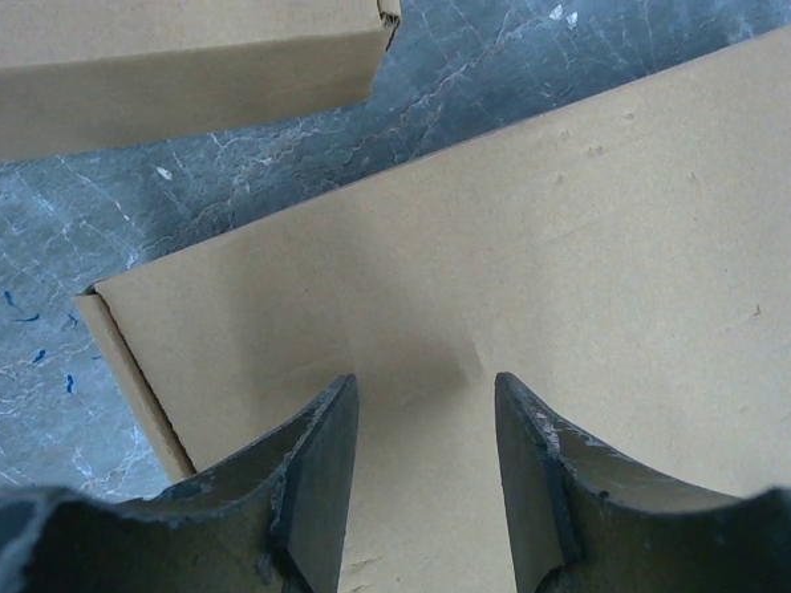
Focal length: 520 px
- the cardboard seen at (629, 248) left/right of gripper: right
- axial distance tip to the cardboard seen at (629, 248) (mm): 41
